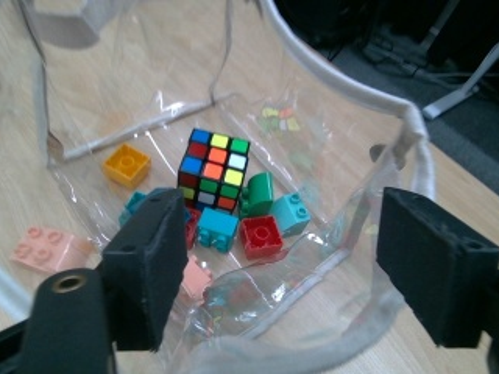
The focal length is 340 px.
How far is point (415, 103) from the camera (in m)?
1.652
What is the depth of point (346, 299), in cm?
30.8
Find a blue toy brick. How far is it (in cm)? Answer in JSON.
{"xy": [219, 223], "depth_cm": 29.0}
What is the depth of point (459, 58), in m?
1.871
